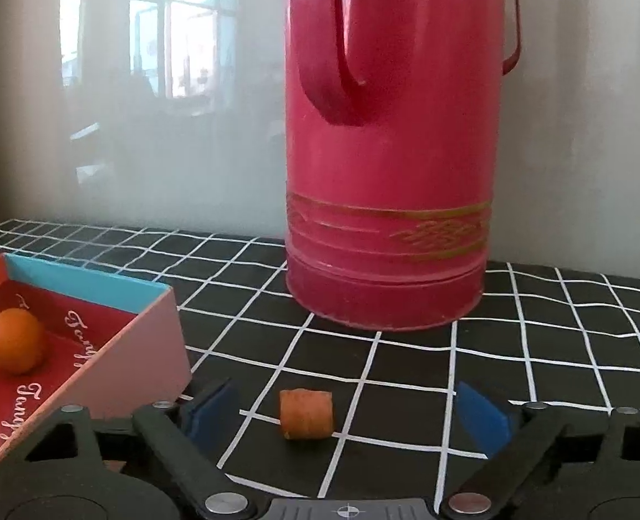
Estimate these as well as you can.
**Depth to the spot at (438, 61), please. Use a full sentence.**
In this image, the depth of the spot at (438, 61) is roughly 19.8 cm.

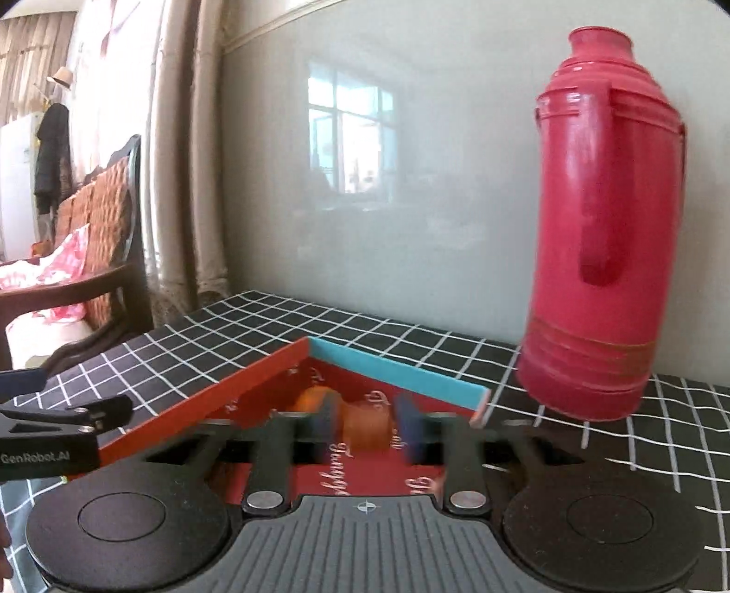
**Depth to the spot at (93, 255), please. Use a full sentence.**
In this image, the depth of the spot at (93, 255) is roughly 80.7 cm.

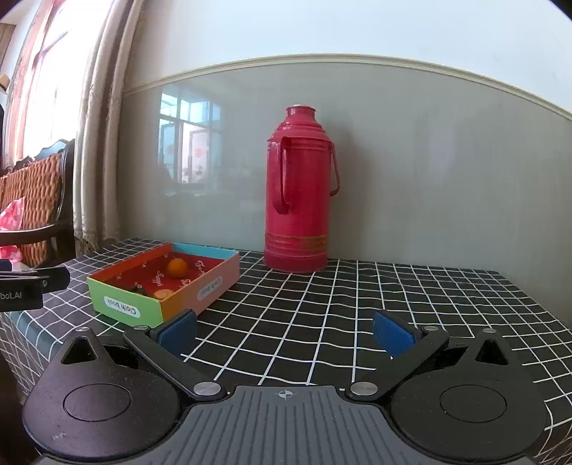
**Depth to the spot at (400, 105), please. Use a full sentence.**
In this image, the depth of the spot at (400, 105) is roughly 57.6 cm.

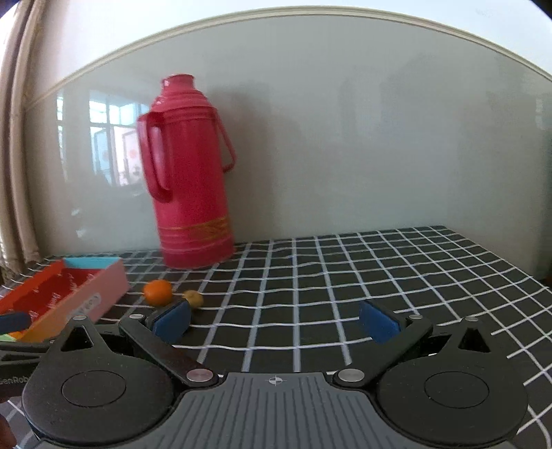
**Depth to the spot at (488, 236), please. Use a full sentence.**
In this image, the depth of the spot at (488, 236) is roughly 55.1 cm.

